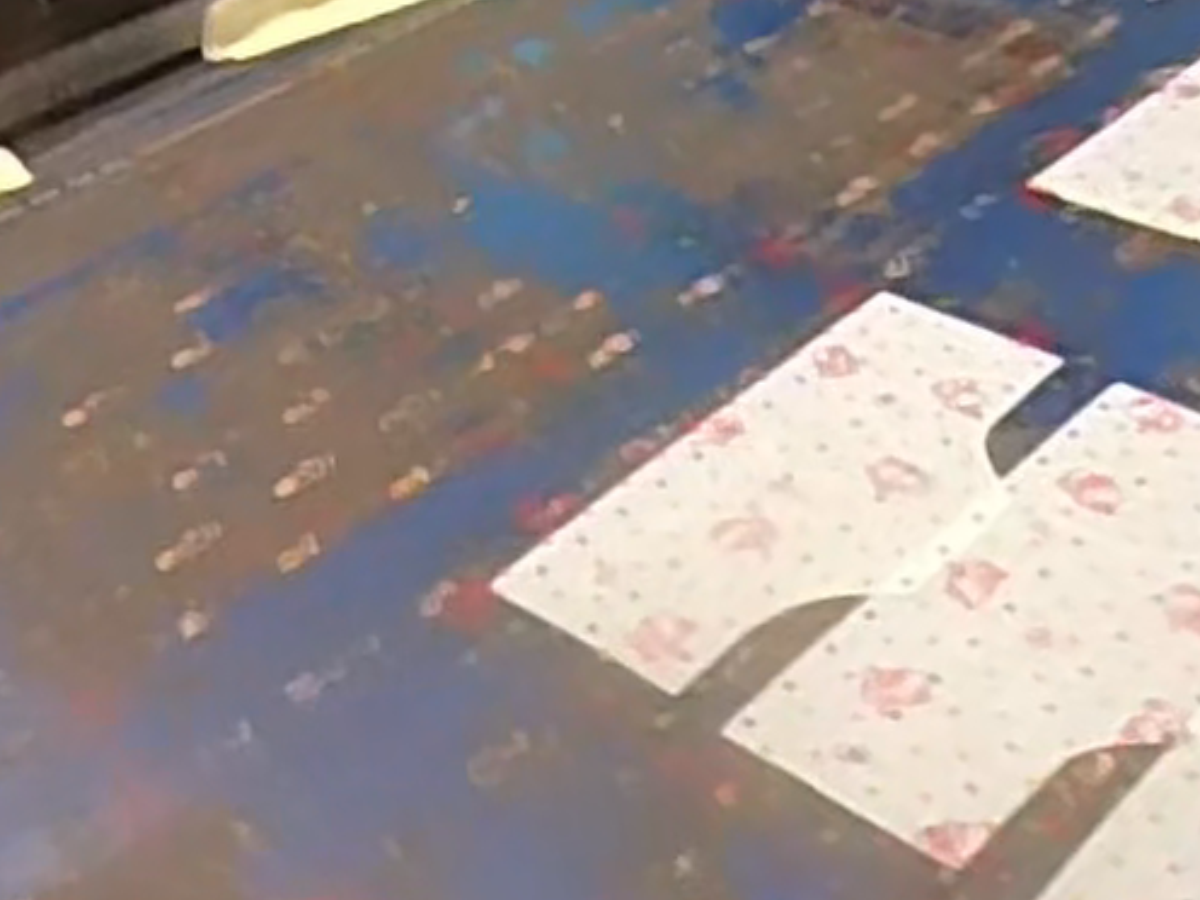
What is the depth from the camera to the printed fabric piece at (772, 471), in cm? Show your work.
Opposite edges: (599, 655), (1024, 343)
Actual size across the line of sight ≈ 27.0 cm
Size in pixels = sqrt((1024 - 599)^2 + (655 - 343)^2) = 527 px
Focal length ≈ 1800 px
Distance from the camera = focal length * actual size / size in pixels = 1800 * 27.0 / 527 = 92.2 cm
